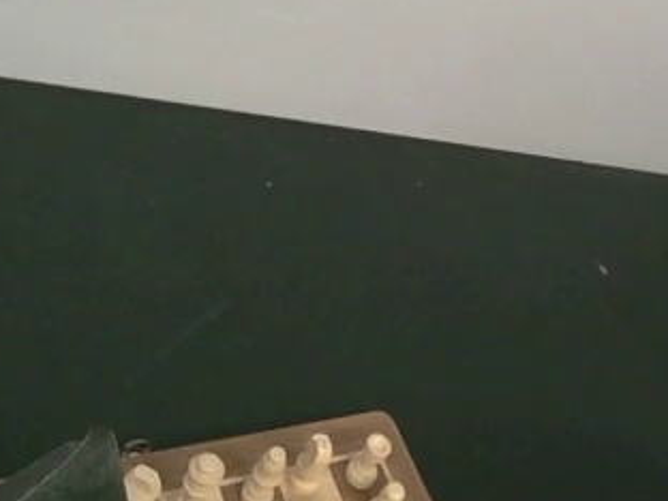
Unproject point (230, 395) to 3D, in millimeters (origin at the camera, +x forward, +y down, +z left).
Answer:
(504, 84, 60)

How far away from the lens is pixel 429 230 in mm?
675

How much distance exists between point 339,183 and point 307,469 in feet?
0.981

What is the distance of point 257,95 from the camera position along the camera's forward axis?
726mm

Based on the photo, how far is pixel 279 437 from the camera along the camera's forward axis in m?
0.465

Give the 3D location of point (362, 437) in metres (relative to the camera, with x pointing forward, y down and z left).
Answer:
(0.481, 0.105, -0.017)

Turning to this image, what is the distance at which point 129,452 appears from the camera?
0.443 metres

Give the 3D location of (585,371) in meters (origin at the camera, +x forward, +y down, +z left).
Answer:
(0.619, 0.090, -0.188)

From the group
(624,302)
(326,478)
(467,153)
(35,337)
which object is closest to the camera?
(326,478)

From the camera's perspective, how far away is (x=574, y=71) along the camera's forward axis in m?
0.778

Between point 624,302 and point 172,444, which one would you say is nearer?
point 172,444

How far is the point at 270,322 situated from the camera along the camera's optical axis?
553 mm

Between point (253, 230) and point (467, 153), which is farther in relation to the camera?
point (467, 153)

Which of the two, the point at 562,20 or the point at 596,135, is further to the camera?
the point at 596,135

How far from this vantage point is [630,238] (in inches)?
30.26

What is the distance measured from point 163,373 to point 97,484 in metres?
0.417

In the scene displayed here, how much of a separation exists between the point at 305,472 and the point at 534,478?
17.8 centimetres

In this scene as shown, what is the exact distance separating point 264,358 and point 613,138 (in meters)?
0.505

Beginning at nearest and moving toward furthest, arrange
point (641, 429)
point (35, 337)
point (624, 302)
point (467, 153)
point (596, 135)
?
1. point (35, 337)
2. point (641, 429)
3. point (624, 302)
4. point (467, 153)
5. point (596, 135)

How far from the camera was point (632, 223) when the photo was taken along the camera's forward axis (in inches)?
31.05

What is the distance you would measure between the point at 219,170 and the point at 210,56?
10.8 centimetres

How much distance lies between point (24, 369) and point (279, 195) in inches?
9.34

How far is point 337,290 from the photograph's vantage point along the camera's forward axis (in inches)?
23.36
